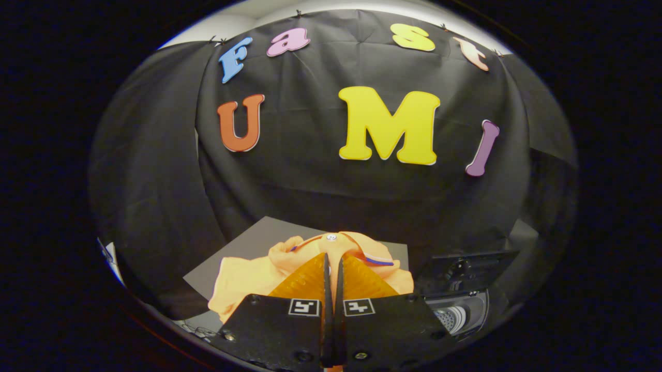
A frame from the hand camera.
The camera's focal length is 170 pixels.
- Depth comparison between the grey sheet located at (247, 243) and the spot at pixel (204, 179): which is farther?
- Looks like the spot at pixel (204, 179).
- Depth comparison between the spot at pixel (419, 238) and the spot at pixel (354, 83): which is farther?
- Looks like the spot at pixel (419, 238).
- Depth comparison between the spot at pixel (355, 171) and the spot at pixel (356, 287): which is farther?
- Looks like the spot at pixel (355, 171).
